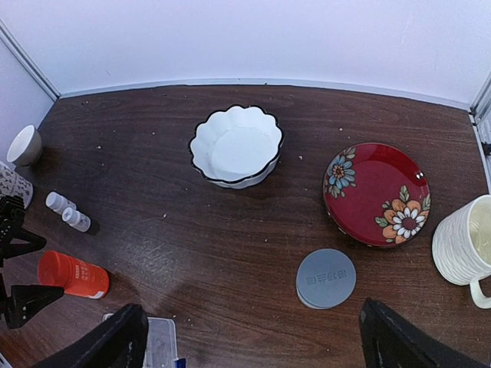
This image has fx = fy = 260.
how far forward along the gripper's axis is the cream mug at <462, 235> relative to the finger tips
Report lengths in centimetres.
11.4 centimetres
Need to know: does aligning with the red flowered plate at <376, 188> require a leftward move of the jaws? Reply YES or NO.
NO
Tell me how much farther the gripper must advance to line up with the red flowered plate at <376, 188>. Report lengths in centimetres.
24.2 centimetres
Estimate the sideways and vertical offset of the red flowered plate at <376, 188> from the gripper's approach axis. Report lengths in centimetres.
17.6 centimetres to the right; 5.5 centimetres down
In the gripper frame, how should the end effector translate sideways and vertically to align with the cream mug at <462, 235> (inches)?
9.3 inches to the right; 2.2 inches down
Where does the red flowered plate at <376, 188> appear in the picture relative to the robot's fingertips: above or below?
above
